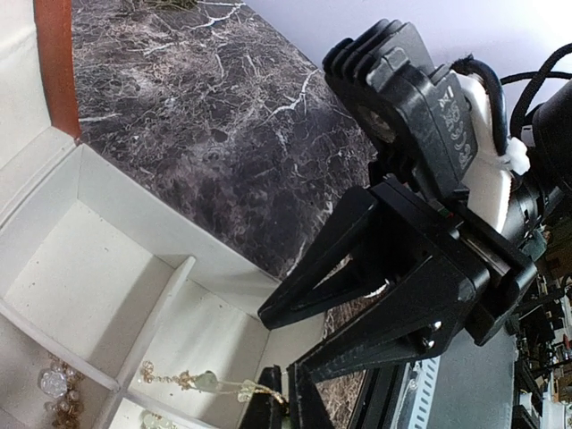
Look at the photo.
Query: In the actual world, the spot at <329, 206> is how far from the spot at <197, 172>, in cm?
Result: Roughly 14.5 cm.
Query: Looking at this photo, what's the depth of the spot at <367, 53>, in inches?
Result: Roughly 2.6 in.
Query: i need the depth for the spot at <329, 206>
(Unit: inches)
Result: Roughly 12.6 in.
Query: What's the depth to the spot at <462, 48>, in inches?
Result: Roughly 15.9 in.
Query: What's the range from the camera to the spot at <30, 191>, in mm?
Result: Roughly 106 mm.
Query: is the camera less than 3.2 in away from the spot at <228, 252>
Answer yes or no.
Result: No.
